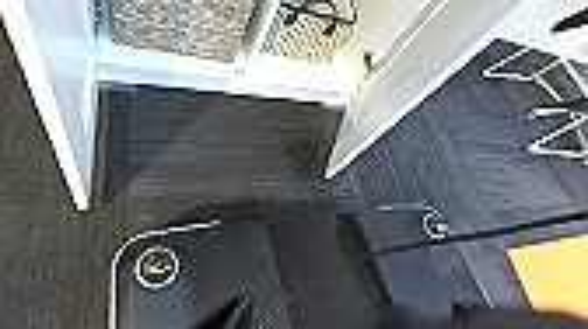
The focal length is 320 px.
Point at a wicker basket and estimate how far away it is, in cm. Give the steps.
Position in the image: (187, 26)
Opposite edges: (113, 31), (243, 31)
Apparent span = 243 - 113 = 130 px
Physical span ≈ 30.9 cm
Depth = focal length · physical span / apparent span = 320 · 30.9 / 130 = 76.1 cm
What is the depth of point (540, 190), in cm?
140.9
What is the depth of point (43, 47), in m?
0.321
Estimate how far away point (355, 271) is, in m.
0.588
